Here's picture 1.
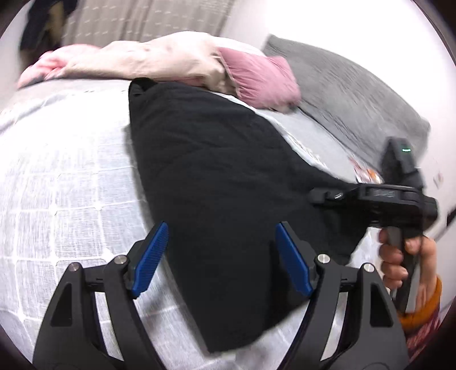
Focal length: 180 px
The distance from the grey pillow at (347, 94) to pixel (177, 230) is 156 cm.
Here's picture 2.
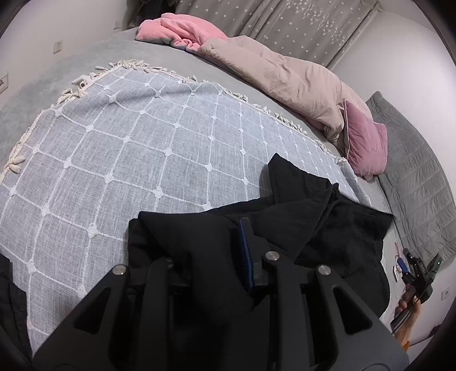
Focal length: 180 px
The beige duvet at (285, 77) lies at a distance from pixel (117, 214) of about 77 cm.
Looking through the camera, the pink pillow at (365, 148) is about 68 cm away.
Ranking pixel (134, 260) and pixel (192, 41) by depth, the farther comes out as pixel (192, 41).
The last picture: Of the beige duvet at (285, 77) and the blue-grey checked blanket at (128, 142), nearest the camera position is the blue-grey checked blanket.
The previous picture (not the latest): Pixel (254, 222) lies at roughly 13 cm from the camera.
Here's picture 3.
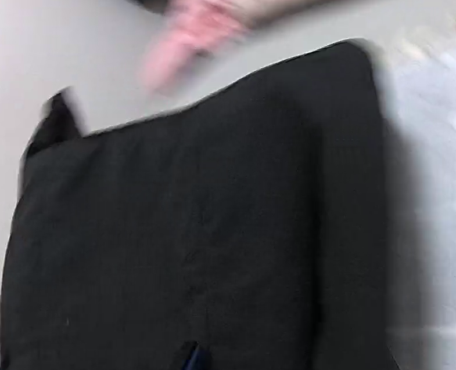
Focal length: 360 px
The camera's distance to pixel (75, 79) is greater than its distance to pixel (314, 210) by 130 cm.
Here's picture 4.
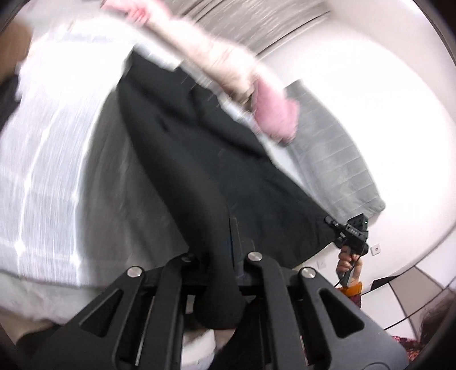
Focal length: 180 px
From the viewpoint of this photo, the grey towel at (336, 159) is 135 cm away.
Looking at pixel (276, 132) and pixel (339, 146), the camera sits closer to pixel (276, 132).
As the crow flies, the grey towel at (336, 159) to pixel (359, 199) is 43 cm.
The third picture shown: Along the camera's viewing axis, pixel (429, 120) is 23 cm out.
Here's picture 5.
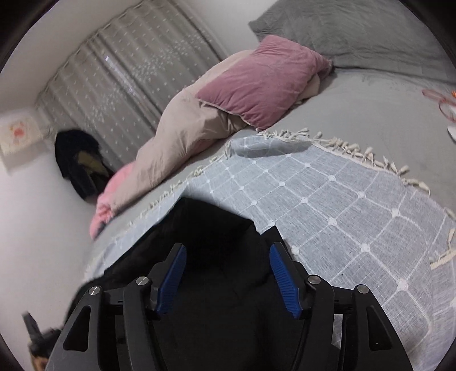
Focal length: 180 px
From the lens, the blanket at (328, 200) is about 26 cm away.
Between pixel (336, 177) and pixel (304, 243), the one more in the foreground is pixel (304, 243).
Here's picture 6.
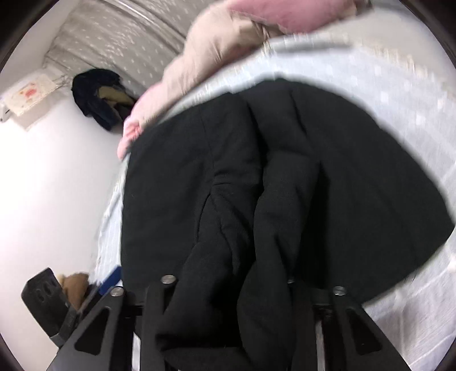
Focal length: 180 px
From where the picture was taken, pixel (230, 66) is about 55 cm away.
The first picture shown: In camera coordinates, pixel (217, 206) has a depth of 13 cm.
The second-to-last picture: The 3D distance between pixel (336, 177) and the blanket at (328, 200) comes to 6 cm.
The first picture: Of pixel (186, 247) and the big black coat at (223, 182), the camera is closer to pixel (186, 247).
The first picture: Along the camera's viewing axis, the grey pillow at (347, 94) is 100 cm out.
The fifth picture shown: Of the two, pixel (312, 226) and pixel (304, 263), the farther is pixel (312, 226).
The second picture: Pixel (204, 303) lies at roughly 7 cm from the camera.
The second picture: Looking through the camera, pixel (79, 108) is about 18 cm away.
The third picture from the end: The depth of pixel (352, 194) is 120 cm.
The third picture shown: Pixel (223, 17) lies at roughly 64 cm from the camera.
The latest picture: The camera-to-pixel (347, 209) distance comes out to 12 cm.
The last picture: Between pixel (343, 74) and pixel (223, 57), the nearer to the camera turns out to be pixel (343, 74).
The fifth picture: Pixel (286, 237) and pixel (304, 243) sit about 3 cm from each other.
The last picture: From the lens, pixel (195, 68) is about 59 cm away.
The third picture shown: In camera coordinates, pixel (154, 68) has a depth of 74 cm.
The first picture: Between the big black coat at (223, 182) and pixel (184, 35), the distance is 97 cm.
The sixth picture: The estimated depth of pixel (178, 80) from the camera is 65 cm.
